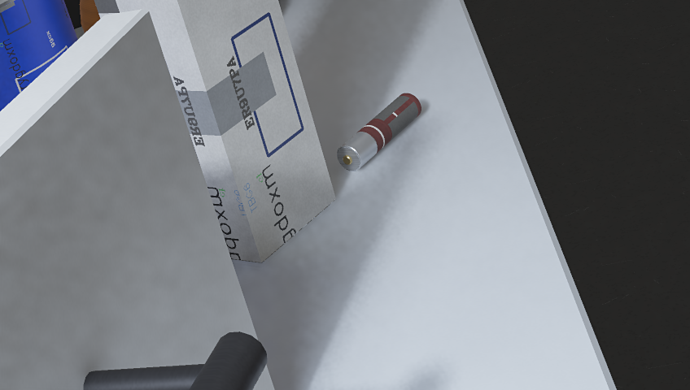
Which of the point at x=24, y=45 or the battery at x=378, y=132 is the shorter distance from the camera?
The point at x=24, y=45

The point at x=353, y=149 is how far from the camera?
~524 millimeters

Depth-wise, which is further back, the point at x=155, y=251 or the point at x=619, y=19?
The point at x=619, y=19

What is the depth value of the point at x=355, y=305?
~442 millimeters

